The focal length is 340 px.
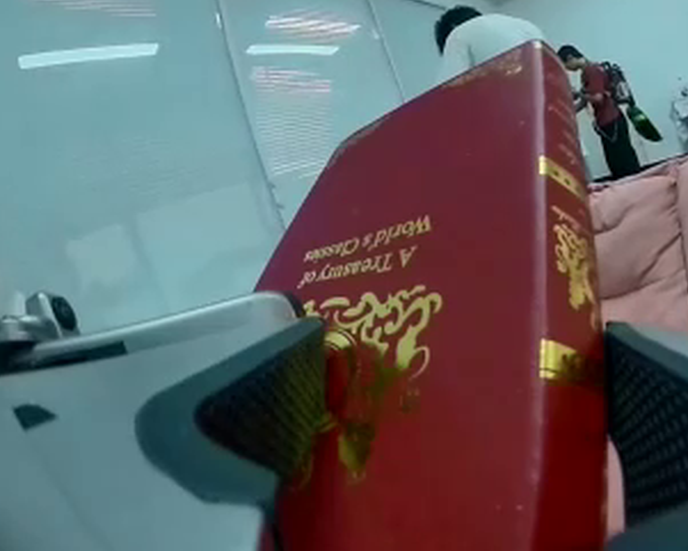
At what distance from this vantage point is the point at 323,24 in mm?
1678

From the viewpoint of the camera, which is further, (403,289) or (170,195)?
(170,195)

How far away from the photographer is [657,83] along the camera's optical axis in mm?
1969

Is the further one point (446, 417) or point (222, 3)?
point (222, 3)

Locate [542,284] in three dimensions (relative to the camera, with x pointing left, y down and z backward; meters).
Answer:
(-0.042, 0.004, -0.068)

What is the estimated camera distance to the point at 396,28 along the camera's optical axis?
2.02m

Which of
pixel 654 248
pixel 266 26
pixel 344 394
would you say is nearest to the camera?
pixel 344 394

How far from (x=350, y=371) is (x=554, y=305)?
0.187 feet

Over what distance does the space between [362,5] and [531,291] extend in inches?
98.28

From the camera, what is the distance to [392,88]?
1.98 metres

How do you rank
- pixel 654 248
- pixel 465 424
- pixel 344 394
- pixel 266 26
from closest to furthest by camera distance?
pixel 465 424
pixel 344 394
pixel 654 248
pixel 266 26

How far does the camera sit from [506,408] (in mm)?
64

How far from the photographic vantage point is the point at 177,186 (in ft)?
4.37

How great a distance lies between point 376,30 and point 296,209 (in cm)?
137.6

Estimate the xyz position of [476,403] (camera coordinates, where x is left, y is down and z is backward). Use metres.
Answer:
(-0.025, 0.028, -0.070)

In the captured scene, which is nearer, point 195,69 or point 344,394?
point 344,394

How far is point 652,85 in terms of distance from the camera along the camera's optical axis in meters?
2.01

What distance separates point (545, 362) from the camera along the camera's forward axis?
0.06m

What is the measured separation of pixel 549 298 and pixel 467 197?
40mm

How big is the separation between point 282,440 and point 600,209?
0.71 m

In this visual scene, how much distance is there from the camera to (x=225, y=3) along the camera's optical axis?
4.466ft

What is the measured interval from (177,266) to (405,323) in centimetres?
140.3

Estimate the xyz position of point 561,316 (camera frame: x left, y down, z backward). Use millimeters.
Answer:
(-45, 12, -67)
